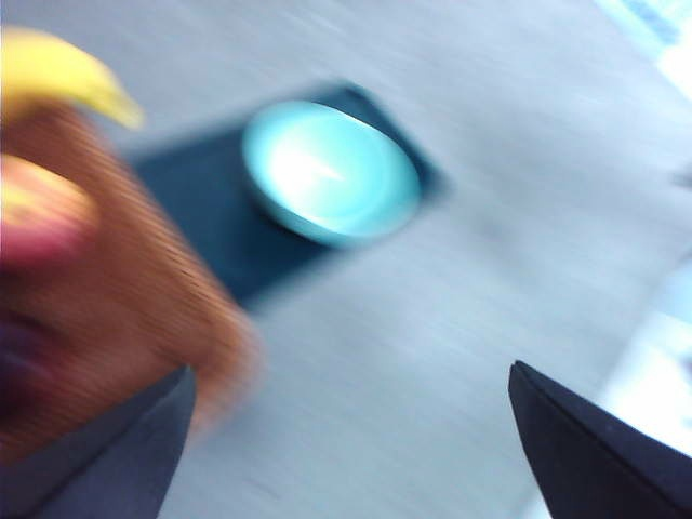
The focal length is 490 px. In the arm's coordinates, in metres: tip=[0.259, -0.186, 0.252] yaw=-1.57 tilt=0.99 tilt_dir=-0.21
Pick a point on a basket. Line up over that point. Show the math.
Basket: pixel (119, 314)
Spot straight below the gripper: (242, 511)
Gap right in the picture ≈ -0.096 m
Gap up in the picture ≈ 0.112 m
Picture right, in the arm's axes = (cos(yaw), sin(yaw)) = (cos(-1.57), sin(-1.57)) = (0.001, -1.000)
Picture up, in the arm's axes = (-sin(yaw), cos(yaw)) = (1.000, 0.001)
Move = gap right × picture right + gap up × picture up = -0.096 × (0.001, -1.000) + 0.112 × (1.000, 0.001) = (0.112, 0.096) m
Target = tip + move = (0.259, -0.186) + (0.112, 0.096) = (0.371, -0.090) m
Length of the move = √(0.112² + 0.096²) = 0.148 m
Lined up already (within 0.02 m)? 0.148 ≥ 0.02, so no
